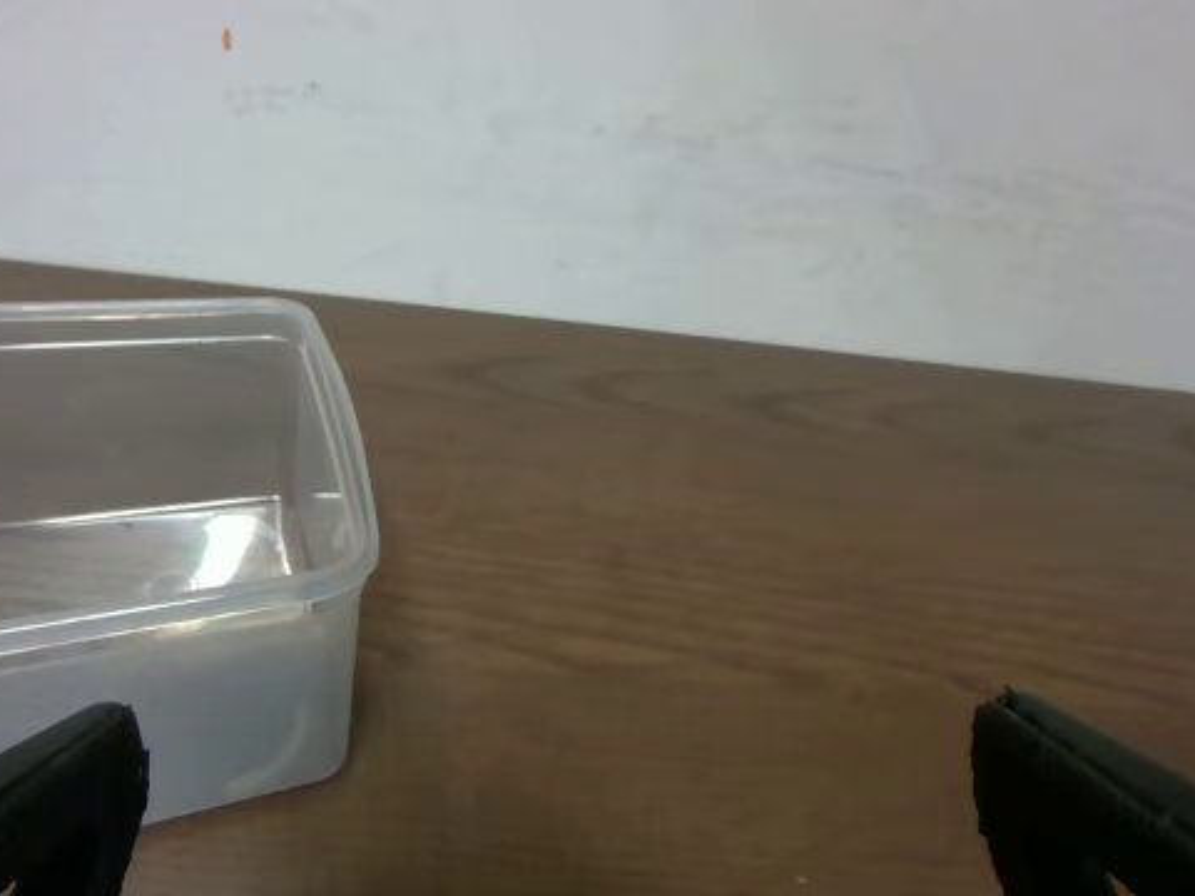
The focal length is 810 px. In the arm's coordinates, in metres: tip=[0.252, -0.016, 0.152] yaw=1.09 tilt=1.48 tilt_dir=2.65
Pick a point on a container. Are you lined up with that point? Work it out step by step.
Container: pixel (78, 513)
Going straight down, the gripper lands: below the image
Offset right in the image ≈ -0.203 m
Offset up in the image ≈ 0.222 m
Image right, in the arm's axes = (cos(yaw), sin(yaw)) = (cos(1.09), sin(1.09)) = (0.462, 0.887)
Image up, in the arm's axes = (-sin(yaw), cos(yaw)) = (-0.887, 0.462)
Move = offset right × image right + offset up × image up = -0.203 × (0.462, 0.887) + 0.222 × (-0.887, 0.462) = (-0.291, -0.077) m
Goal = tip + move = (0.252, -0.016) + (-0.291, -0.077) = (-0.039, -0.093) m
Distance to move = √((-0.291)² + (-0.077)²) = 0.301 m
Lined up (within 0.02 m)? 0.301 ≥ 0.02, so no
